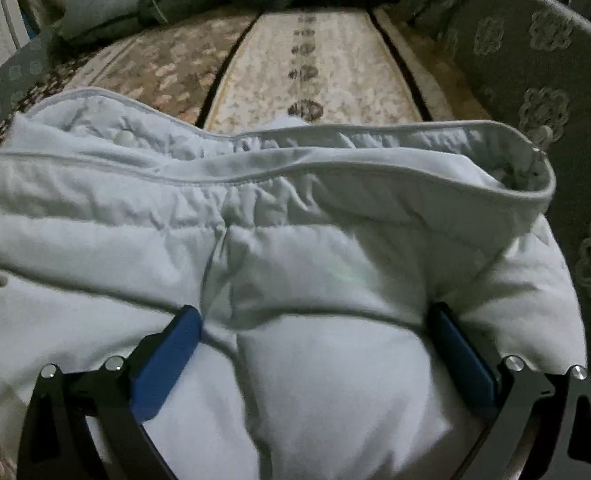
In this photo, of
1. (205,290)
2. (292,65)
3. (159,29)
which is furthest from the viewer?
(159,29)

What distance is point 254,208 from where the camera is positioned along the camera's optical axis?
13.6cm

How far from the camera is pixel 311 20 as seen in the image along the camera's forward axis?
467 mm

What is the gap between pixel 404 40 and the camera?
38.2 centimetres

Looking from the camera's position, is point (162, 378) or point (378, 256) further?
point (378, 256)

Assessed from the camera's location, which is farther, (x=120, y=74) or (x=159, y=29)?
(x=159, y=29)

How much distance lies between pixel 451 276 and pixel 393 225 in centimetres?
3.6

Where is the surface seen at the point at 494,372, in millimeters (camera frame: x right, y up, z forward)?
(60, -42, 60)

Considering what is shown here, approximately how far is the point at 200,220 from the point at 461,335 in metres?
0.135

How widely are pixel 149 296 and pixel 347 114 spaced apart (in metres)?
0.276

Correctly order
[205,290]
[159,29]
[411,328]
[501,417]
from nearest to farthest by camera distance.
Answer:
[501,417], [411,328], [205,290], [159,29]

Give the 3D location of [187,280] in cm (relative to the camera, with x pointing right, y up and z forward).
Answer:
(-5.5, -2.1, 13.0)

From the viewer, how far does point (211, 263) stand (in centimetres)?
13.4

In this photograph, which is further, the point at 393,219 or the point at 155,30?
the point at 155,30

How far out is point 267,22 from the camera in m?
0.476

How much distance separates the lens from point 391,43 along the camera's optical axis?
14.93 inches

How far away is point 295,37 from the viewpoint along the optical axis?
41.6 centimetres

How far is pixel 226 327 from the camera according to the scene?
119 mm

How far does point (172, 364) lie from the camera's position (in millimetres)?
85

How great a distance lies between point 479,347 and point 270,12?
778mm

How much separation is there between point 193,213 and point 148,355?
3.41 inches

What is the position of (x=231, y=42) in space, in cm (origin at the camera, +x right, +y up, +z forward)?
(-13.5, 38.5, 42.3)
